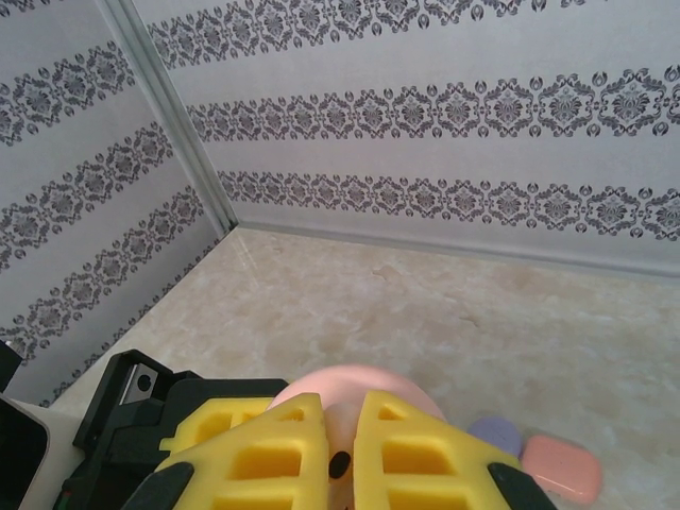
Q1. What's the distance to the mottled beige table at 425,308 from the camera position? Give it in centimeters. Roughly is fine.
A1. about 55 centimeters

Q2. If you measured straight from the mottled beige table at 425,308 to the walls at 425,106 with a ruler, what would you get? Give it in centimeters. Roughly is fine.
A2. about 26 centimeters

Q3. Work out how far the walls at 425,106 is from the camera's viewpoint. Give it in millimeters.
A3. about 536 millimeters

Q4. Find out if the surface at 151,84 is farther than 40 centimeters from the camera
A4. yes

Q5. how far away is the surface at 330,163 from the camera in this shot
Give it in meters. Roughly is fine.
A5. about 0.67 meters

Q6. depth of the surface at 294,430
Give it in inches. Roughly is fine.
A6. about 3 inches

